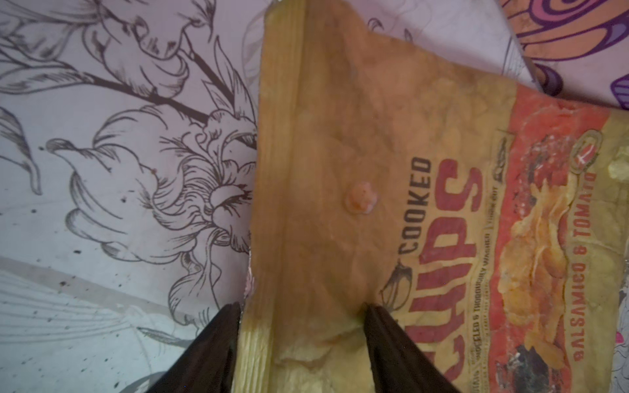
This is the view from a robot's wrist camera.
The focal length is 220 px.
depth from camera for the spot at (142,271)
Close to 89 millimetres.
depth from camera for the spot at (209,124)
Close to 91 millimetres.
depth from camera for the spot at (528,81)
Close to 142 millimetres.
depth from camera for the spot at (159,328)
Close to 92 millimetres.
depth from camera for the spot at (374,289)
Close to 91 millimetres.
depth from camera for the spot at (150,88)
Close to 85 millimetres.
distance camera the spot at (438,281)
107 millimetres, roughly.
